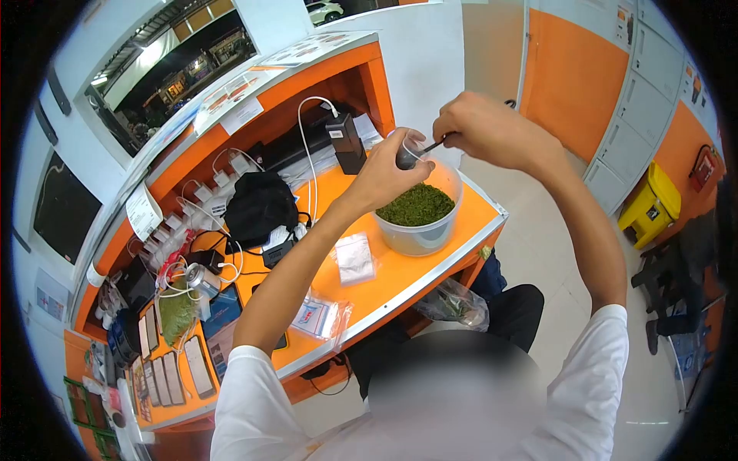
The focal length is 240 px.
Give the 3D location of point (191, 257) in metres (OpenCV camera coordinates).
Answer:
(-0.510, 0.070, 0.514)

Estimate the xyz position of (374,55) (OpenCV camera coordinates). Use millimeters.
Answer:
(1, -415, 438)

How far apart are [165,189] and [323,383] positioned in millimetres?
1048

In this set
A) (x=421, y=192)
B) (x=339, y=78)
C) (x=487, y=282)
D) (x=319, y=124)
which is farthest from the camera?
(x=487, y=282)

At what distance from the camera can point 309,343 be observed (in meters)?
0.41

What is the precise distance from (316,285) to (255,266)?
203 mm

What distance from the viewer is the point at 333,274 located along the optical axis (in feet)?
1.56

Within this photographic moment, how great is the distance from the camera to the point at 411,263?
0.47 m

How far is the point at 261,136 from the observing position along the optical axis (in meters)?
0.69

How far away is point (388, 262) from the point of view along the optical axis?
469 mm

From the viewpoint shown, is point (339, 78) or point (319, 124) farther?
point (339, 78)

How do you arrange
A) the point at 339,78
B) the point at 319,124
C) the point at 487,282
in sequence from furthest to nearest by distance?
the point at 487,282, the point at 339,78, the point at 319,124

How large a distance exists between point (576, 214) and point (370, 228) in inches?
15.46

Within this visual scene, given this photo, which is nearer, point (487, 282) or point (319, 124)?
point (319, 124)

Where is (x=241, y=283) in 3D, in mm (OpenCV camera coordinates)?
(-332, 128, 516)

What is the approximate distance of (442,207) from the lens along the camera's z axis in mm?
460

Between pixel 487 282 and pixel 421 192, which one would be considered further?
pixel 487 282

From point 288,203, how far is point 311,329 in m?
0.30

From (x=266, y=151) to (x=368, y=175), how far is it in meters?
1.09

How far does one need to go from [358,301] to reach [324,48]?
53.6 cm

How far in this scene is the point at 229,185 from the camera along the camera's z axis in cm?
64.0

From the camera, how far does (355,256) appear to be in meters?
0.48

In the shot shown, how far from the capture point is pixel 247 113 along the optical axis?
1.269 ft
